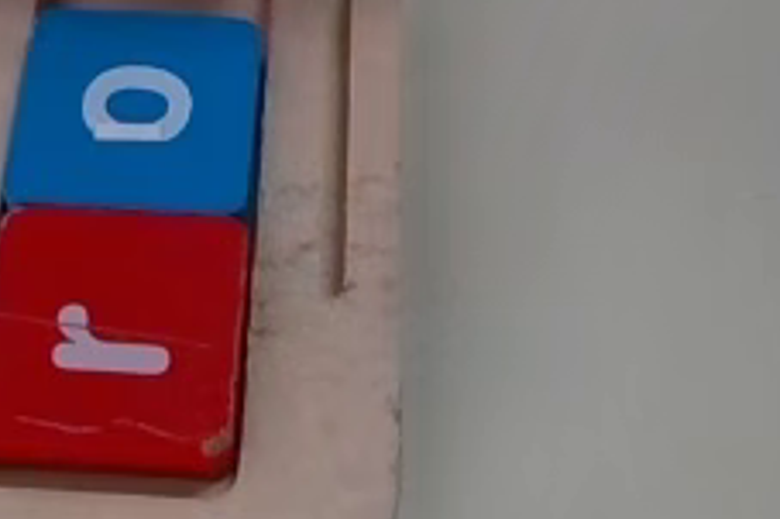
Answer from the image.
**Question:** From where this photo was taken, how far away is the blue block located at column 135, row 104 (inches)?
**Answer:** 7.0 inches

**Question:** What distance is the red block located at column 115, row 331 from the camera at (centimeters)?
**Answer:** 16.0 centimeters

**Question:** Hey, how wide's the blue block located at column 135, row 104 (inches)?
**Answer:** 1.2 inches

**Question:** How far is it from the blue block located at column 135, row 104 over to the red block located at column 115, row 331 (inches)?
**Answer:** 1.3 inches

